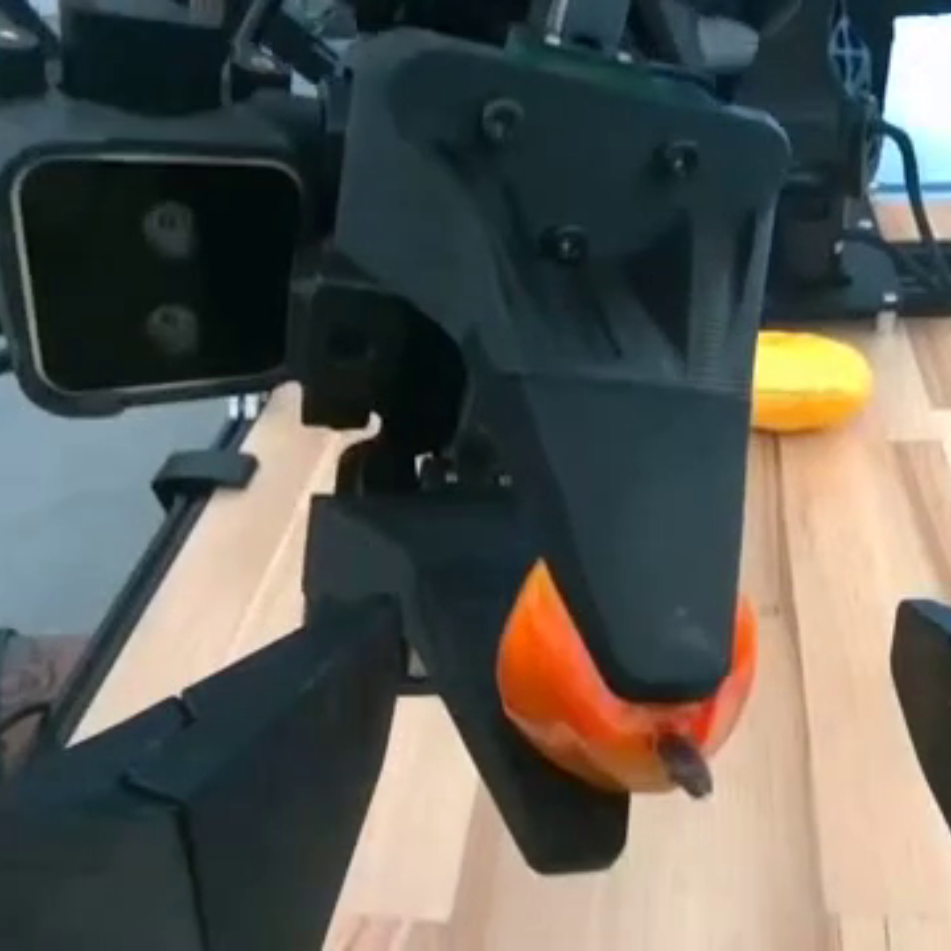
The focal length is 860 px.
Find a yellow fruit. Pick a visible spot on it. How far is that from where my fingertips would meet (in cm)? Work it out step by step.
Where the fingertips would meet: pixel (666, 627), depth ≈ 10.9 cm
Yellow fruit: pixel (809, 368), depth ≈ 48.5 cm
Forward = object depth - fingertip depth = 48.5 - 10.9 = 37.6 cm
Right of the fingertips ≈ 11.8 cm
Down from the fingertips ≈ -8.2 cm
Total distance = √(forward² + right² + down²) = √(37.6² + 11.8² + (-8.2)²) = 40.3 cm
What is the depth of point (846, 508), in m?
0.46
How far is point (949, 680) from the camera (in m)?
0.09
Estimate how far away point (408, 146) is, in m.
0.10
